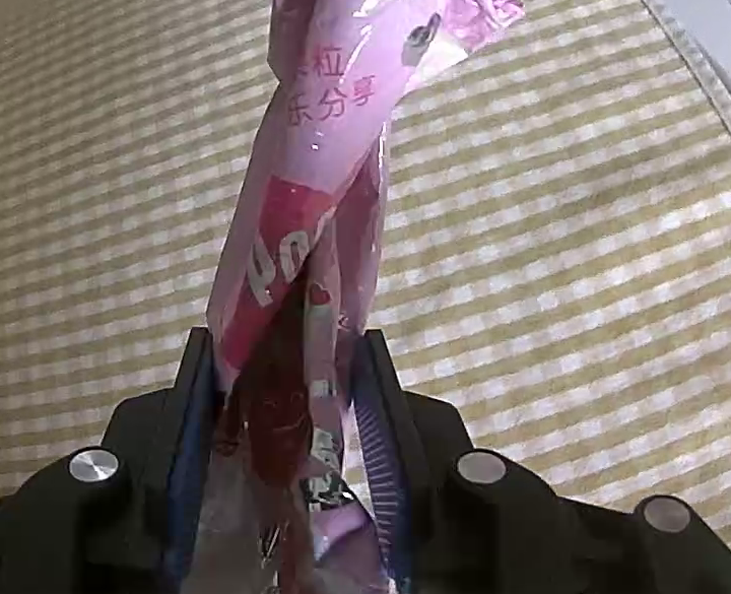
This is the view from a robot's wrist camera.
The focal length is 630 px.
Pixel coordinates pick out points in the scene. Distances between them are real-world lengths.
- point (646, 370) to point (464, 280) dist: 6.4 centimetres.
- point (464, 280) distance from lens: 19.3 centimetres.
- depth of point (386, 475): 9.2 centimetres.
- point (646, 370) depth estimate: 17.3 centimetres.
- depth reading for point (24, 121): 25.4 centimetres.
